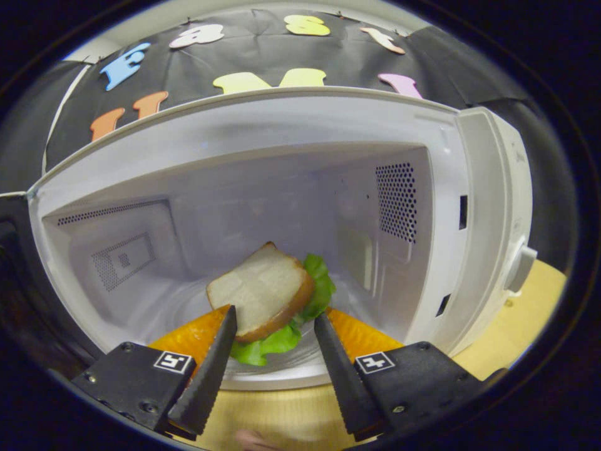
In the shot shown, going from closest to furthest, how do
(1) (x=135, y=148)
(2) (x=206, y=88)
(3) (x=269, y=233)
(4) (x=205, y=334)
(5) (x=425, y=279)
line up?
1. (1) (x=135, y=148)
2. (4) (x=205, y=334)
3. (5) (x=425, y=279)
4. (3) (x=269, y=233)
5. (2) (x=206, y=88)

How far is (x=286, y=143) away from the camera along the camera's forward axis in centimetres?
7.0

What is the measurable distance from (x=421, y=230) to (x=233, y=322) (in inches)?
5.64

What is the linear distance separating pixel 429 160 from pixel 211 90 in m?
0.55

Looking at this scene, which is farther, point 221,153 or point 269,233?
point 269,233

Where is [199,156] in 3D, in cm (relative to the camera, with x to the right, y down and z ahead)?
(-3.8, -3.1, 6.5)

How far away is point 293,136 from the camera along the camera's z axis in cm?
7.0

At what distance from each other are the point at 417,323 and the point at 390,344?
0.227ft

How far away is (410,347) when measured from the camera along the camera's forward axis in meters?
0.07

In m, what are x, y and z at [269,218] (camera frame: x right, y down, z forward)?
(-0.047, -0.013, 0.301)

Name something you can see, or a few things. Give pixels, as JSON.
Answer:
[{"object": "white microwave", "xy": [481, 207]}, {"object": "glass turntable", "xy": [299, 366]}]

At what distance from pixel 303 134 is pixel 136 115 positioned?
59.1cm

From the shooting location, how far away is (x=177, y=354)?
0.06 m

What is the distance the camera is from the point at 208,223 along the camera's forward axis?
0.29 m

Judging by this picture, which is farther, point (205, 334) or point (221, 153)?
point (205, 334)

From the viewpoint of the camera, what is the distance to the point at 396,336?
144 millimetres

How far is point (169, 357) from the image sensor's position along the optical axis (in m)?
0.05

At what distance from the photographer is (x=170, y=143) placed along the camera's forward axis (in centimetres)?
6.2
